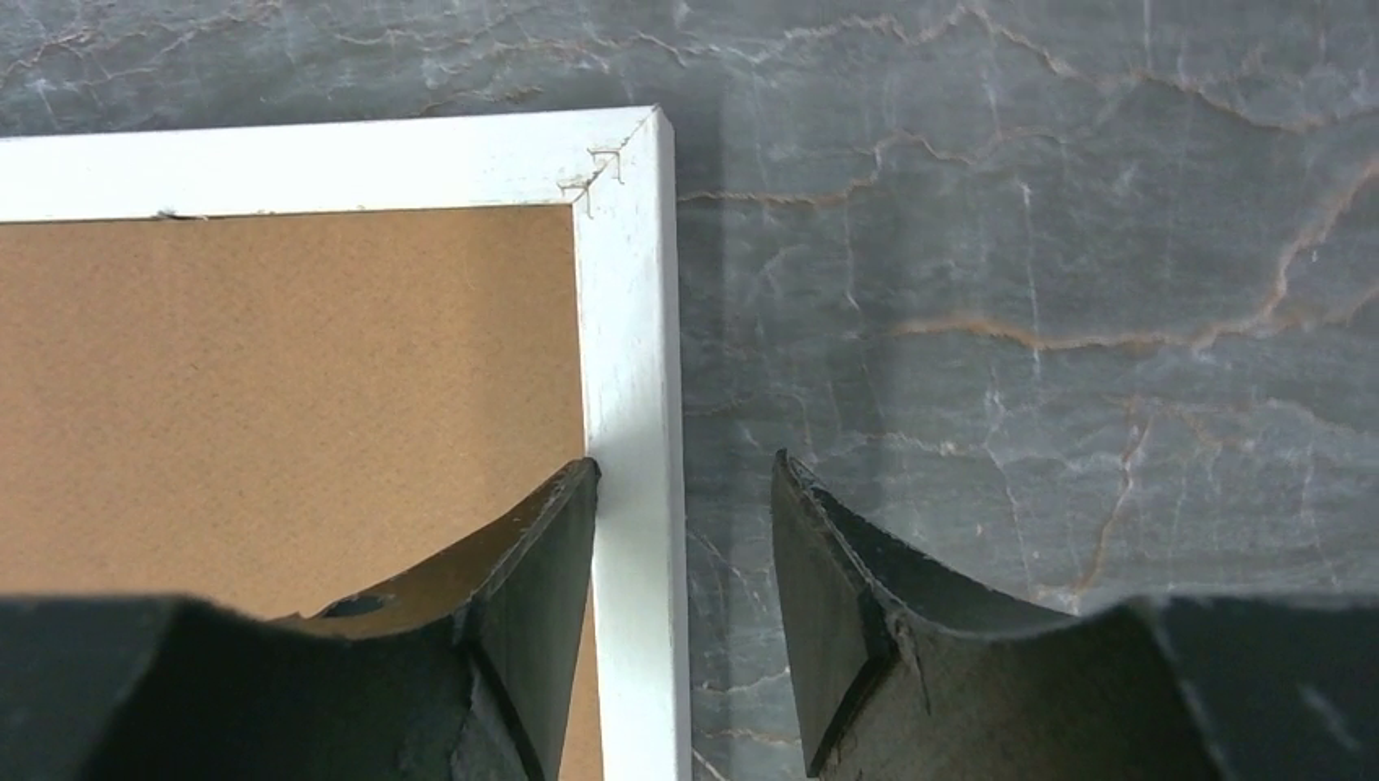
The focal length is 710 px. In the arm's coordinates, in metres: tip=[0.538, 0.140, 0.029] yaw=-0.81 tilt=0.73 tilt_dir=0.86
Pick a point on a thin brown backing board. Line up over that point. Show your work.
Thin brown backing board: at (290, 381)
Where the gripper would land: (685, 454)
Error right in the image: about -0.096 m
Error up in the image: about 0.017 m
Image right, in the arm's axes = (cos(yaw), sin(yaw)) = (cos(-0.81), sin(-0.81)) = (0.689, -0.724)
Image up, in the arm's axes = (-sin(yaw), cos(yaw)) = (0.724, 0.689)
Move = error right * image right + error up * image up = -0.096 * (0.689, -0.724) + 0.017 * (0.724, 0.689) = (-0.054, 0.081) m
New position = tip + move = (0.538, 0.140) + (-0.054, 0.081) = (0.484, 0.221) m
Length of the move = sqrt((-0.054)^2 + 0.081^2) = 0.097 m
Already lined up (within 0.02 m)? 0.097 >= 0.02, so no
